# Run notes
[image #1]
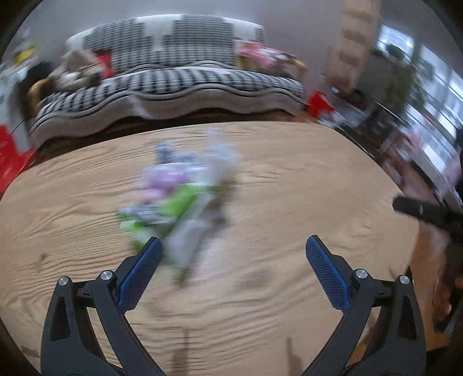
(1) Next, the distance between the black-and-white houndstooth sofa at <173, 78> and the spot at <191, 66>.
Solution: About 425 mm apart.
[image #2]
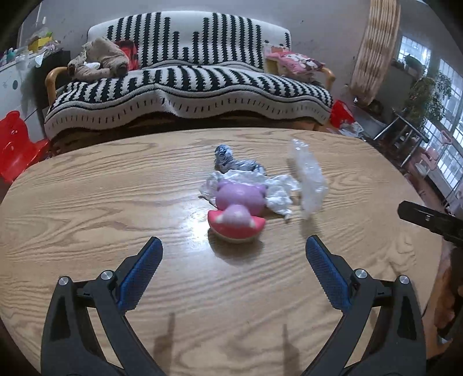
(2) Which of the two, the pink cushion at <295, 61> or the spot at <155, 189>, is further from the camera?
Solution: It would be the pink cushion at <295, 61>.
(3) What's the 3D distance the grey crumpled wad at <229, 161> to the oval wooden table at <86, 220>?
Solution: 217 mm or so.
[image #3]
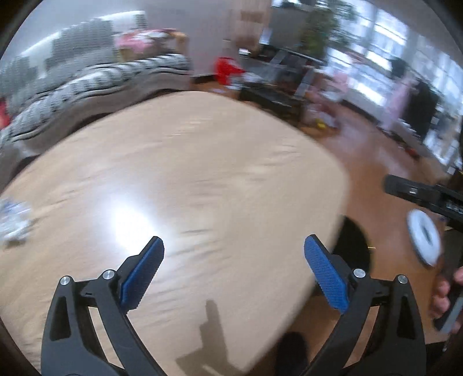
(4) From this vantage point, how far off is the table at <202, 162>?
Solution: Maybe 270 mm.
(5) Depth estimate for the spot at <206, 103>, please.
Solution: Depth: 428 mm.
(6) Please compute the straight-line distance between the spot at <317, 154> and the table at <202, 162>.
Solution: I get 231 mm.
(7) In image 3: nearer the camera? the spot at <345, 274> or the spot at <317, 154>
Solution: The spot at <345, 274> is in front.
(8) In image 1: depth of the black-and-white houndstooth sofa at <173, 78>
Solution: The camera is 704 mm from the black-and-white houndstooth sofa at <173, 78>.
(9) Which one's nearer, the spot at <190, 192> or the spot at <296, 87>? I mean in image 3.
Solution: That's the spot at <190, 192>.
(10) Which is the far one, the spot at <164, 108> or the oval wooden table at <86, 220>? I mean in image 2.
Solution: It would be the spot at <164, 108>.
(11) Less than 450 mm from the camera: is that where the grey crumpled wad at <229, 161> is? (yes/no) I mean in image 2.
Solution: Yes.
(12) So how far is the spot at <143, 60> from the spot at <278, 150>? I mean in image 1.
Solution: Straight line: 1146 mm.
